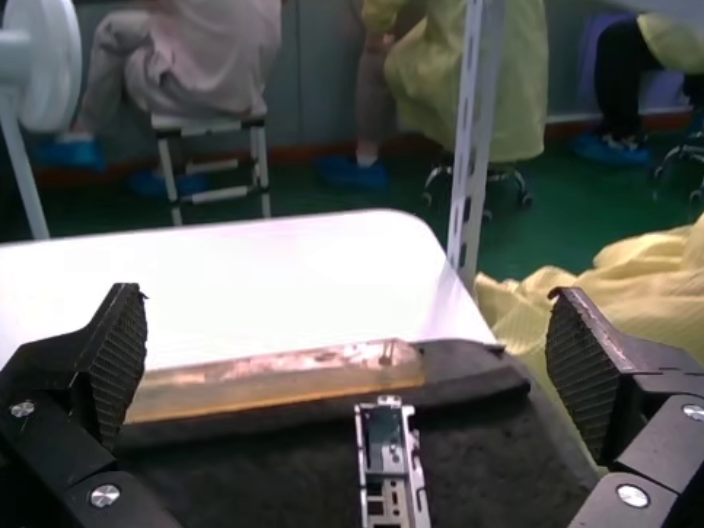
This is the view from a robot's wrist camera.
Q1. Depth estimate for the spot at x=201, y=495, please. Reply in plain English.
A1. I'd estimate 0.35m.

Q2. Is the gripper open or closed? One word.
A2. Open

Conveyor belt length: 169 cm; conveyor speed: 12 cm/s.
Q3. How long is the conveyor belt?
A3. 169 cm

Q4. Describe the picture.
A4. An open black gripper faces a small silver metal part on a dark surface, with a white tabletop beyond it and people in gowns and blue shoe covers seated in the background.

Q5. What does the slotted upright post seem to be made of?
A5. It seems to be made of metal.

Q6. What is the true 3D distance from the spot at x=201, y=495 to the surface at x=194, y=199? Reply in plain English.
A6. Somewhere around 1.94m.

